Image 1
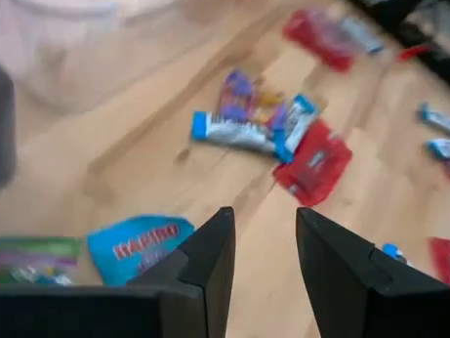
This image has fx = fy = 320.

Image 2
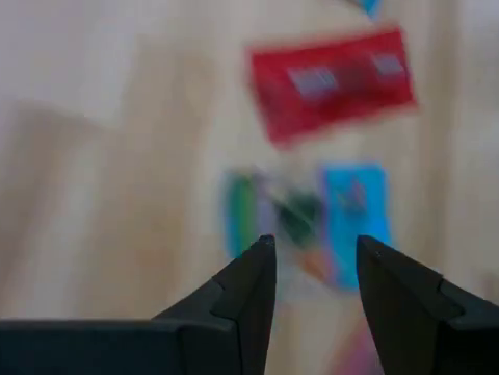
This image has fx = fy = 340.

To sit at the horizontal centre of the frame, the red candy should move left.
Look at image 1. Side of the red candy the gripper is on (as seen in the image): left
